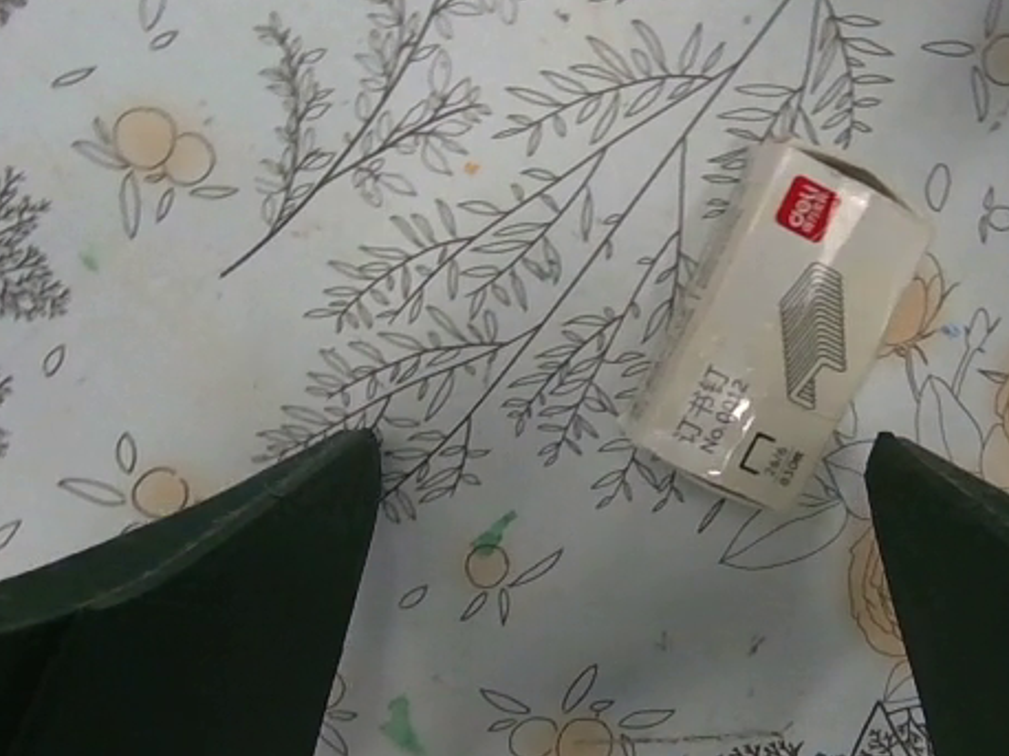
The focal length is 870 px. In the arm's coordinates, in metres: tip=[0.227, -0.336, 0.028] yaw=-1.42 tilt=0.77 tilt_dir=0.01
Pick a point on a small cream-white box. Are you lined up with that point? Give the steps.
Small cream-white box: pixel (805, 274)
Going straight down, the gripper lands at: (619, 443)
Gap right in the picture ≈ 0.027 m
Gap up in the picture ≈ 0.031 m
Picture right, in the arm's axes = (cos(yaw), sin(yaw)) = (cos(-1.42), sin(-1.42)) = (0.150, -0.989)
Picture up, in the arm's axes = (-sin(yaw), cos(yaw)) = (0.989, 0.150)
Move = gap right × picture right + gap up × picture up = 0.027 × (0.150, -0.989) + 0.031 × (0.989, 0.150) = (0.035, -0.022) m
New position = tip + move = (0.227, -0.336) + (0.035, -0.022) = (0.262, -0.358) m
Distance to move = √(0.035² + (-0.022)²) = 0.041 m
Lined up (within 0.02 m)? 0.041 ≥ 0.02, so no
